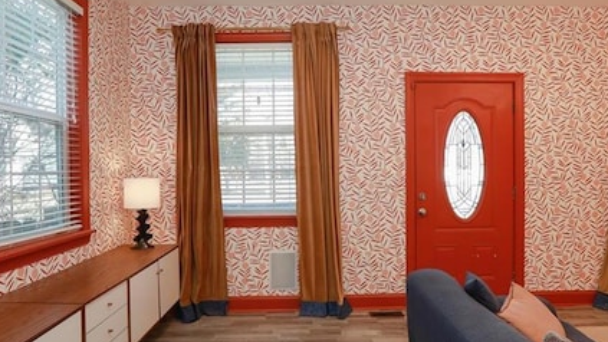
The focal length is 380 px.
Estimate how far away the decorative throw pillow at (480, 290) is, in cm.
187.1
